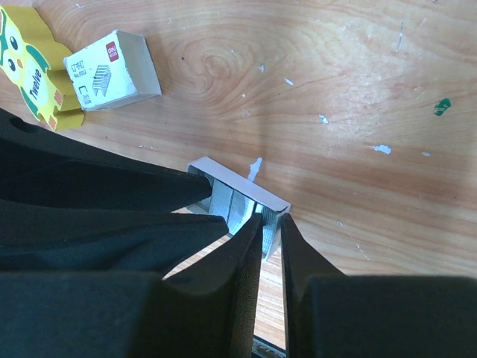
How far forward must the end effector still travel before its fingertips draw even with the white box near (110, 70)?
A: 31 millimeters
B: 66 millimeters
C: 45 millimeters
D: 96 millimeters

B

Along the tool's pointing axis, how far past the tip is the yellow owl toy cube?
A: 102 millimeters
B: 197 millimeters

A

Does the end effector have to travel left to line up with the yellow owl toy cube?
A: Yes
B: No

A

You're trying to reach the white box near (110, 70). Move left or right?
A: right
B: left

B

